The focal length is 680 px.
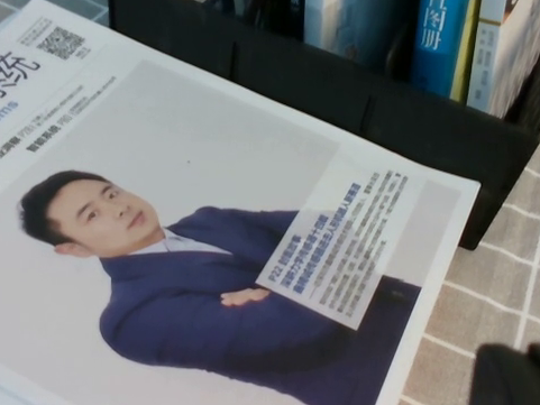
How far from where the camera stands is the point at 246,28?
36.6 centimetres

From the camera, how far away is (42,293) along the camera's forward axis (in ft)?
0.954

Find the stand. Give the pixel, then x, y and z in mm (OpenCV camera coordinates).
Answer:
(344, 95), at (40, -57, 366)

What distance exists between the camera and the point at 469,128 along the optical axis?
13.59 inches

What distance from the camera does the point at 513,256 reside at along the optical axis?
401mm

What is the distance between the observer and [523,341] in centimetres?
36.3

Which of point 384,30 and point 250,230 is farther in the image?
point 384,30

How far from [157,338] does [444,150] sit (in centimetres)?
17.9

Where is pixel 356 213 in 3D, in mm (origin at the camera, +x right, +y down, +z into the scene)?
(44, 6, 347)

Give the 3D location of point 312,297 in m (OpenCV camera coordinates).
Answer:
(0.019, 0.044, 0.310)

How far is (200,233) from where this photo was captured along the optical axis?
325 mm

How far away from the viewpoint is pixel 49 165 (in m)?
0.339

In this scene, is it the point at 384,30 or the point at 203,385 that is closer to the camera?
the point at 203,385

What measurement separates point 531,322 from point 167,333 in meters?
0.202

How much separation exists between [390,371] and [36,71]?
0.251 metres

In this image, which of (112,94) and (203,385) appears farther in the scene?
(112,94)

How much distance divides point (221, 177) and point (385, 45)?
6.78 inches

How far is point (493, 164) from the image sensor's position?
353mm
